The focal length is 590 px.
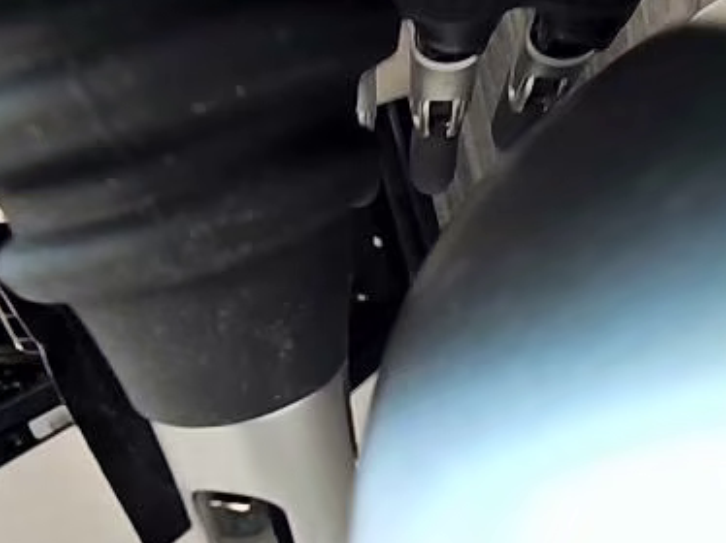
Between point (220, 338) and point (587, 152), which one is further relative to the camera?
point (587, 152)

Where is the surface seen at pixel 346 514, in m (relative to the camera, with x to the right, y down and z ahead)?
(-0.002, 0.035, 0.080)

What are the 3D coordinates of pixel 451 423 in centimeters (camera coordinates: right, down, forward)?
(1.2, 2.1, 8.0)

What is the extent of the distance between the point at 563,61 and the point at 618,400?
96 millimetres

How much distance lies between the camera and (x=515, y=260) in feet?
0.282

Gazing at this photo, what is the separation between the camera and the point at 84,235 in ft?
0.175

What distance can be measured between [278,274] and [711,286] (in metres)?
0.053

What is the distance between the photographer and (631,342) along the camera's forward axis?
0.072 metres

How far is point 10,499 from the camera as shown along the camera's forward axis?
41.0 cm

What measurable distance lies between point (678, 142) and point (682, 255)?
0.016m

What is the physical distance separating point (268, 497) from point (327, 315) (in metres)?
0.027

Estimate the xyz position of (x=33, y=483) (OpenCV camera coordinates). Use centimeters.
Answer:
(-25.6, 16.4, 42.5)

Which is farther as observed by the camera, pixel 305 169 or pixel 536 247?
pixel 536 247

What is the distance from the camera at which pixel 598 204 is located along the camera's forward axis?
0.278ft

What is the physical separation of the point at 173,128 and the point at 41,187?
1.3cm

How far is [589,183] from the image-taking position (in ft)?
0.284

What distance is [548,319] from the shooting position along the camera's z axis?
0.079 meters

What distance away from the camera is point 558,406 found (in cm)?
7.3

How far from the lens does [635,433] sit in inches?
2.70

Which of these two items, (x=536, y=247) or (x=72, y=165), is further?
(x=536, y=247)
